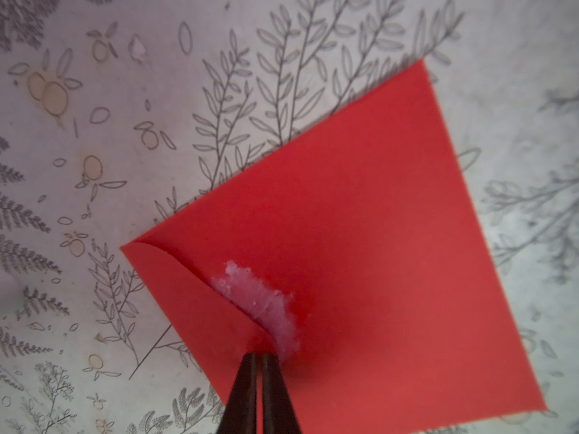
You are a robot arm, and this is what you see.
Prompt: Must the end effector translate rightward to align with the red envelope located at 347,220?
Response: yep

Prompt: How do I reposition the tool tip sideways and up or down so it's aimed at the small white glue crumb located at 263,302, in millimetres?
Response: left: 1mm, up: 27mm

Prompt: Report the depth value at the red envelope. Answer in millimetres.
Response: 72mm

